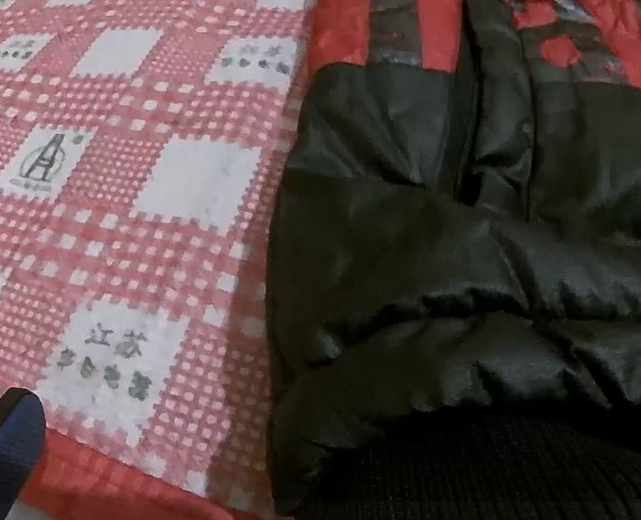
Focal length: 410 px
Query: How far into the scene is the red-checked quilted mat at pixel (36, 115), counting from the camera?
Result: It's 152 millimetres away.
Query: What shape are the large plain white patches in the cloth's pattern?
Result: Roughly square
Query: depth from camera for the spot at pixel (210, 113)
Result: It's roughly 159 millimetres from the lens.
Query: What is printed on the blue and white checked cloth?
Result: The checked cloth is red and white, with small dark motifs.
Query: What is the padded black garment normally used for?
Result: It is worn on the upper body to keep warm.
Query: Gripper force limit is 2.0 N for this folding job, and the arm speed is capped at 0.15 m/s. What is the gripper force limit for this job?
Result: The gripper force limit is 2.0 N.
Query: The spot at pixel (160, 151) and the spot at pixel (51, 35): which one is nearer to the camera?
Result: The spot at pixel (160, 151) is closest.
